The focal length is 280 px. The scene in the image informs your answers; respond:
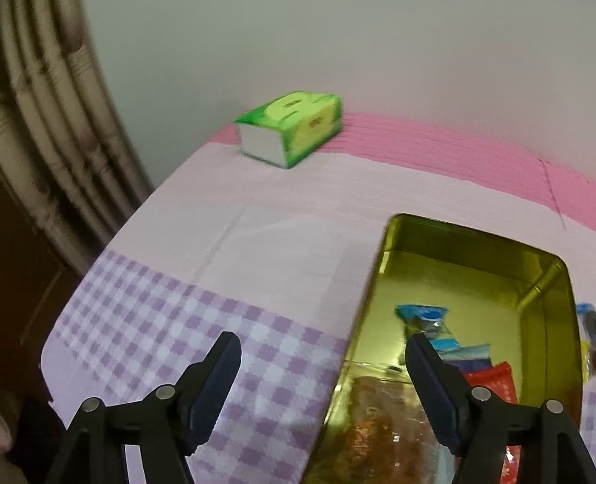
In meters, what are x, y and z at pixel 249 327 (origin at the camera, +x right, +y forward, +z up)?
(-0.040, 0.215, -0.068)

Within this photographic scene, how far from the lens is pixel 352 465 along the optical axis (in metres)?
0.124

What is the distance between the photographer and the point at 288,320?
216mm

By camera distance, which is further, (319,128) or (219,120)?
(219,120)

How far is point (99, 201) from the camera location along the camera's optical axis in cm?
73.3

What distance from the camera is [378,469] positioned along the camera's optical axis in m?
0.114

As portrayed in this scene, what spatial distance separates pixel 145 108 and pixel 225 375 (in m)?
0.822

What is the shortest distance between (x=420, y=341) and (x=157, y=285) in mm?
255

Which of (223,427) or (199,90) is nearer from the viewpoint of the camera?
(223,427)

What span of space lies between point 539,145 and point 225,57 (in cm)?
60.5

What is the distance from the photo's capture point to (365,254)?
252 millimetres

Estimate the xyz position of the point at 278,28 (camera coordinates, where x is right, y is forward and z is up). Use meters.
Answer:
(-0.043, 0.387, 0.377)

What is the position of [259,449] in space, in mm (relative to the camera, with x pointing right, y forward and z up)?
(-30, 151, -140)

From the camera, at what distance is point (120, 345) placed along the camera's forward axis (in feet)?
0.721

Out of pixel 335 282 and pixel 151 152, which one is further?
pixel 151 152

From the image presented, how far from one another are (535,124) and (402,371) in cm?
44.3

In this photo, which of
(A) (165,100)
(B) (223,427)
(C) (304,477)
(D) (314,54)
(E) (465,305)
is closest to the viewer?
(C) (304,477)

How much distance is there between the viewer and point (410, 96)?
39.0 centimetres

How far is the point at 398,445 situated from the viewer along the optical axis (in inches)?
4.65

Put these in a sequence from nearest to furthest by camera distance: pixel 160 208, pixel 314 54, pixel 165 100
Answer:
pixel 160 208 → pixel 314 54 → pixel 165 100

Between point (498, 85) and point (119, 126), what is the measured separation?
1000 millimetres

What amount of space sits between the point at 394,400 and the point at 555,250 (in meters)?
0.271

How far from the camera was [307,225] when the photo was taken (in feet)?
0.935
